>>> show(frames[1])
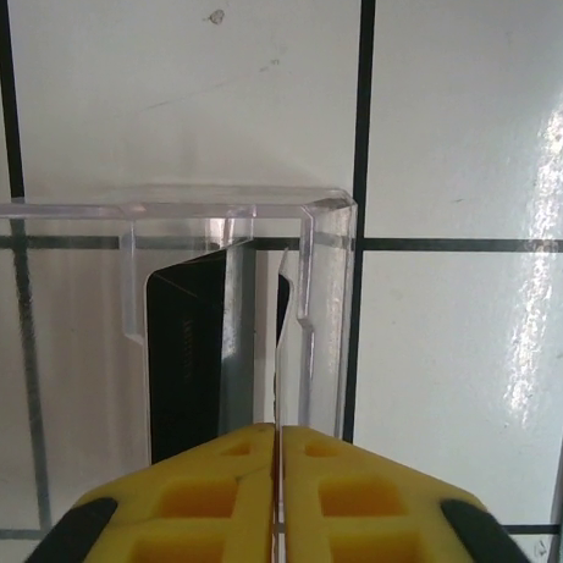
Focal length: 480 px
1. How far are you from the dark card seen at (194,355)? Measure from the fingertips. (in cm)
2.7 centimeters
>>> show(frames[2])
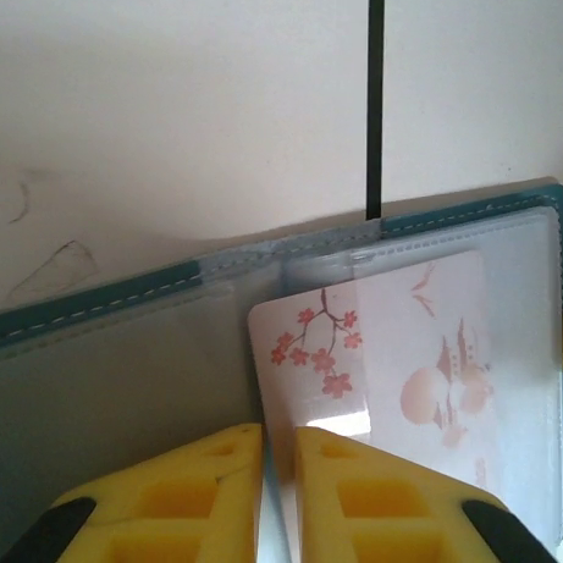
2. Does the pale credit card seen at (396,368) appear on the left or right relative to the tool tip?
right
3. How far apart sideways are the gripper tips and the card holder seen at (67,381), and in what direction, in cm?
3.8 centimeters left
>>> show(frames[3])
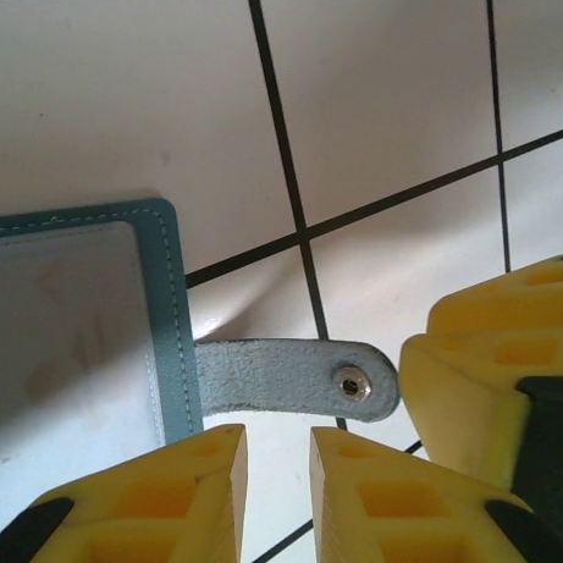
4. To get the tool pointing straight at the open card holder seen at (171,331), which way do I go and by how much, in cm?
2.7 centimeters left, then 0.3 centimeters up
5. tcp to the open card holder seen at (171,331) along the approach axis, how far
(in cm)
3.6 centimeters
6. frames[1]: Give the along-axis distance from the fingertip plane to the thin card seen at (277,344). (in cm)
5.2 centimeters
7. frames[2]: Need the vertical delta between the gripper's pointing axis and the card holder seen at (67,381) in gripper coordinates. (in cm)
1.6 centimeters up
